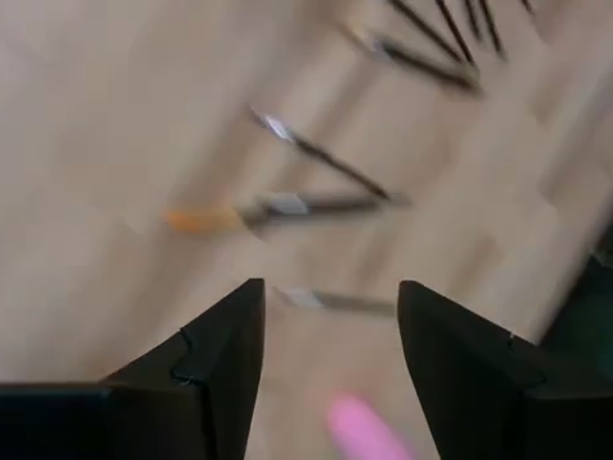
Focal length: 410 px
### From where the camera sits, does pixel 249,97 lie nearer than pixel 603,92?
yes

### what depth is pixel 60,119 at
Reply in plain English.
Roughly 0.291 m.

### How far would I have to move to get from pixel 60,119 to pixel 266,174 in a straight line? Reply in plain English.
The distance is about 0.157 m.

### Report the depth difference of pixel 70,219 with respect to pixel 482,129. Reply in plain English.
Approximately -0.118 m.

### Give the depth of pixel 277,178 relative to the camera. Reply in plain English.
That's 0.351 m.

